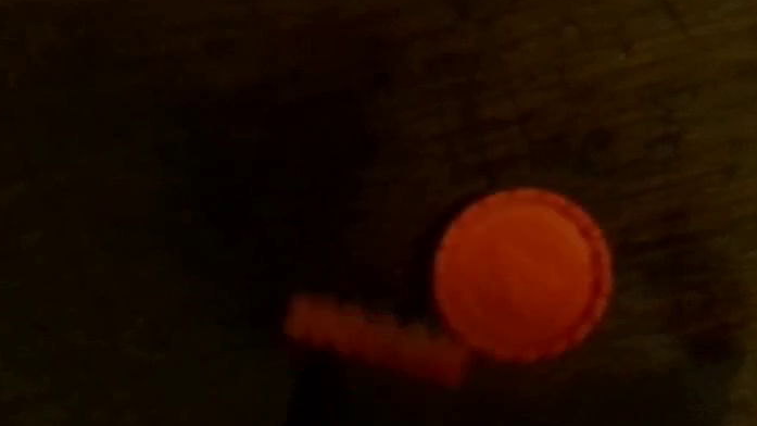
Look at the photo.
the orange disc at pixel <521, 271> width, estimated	3cm.
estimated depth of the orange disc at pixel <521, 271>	14cm.
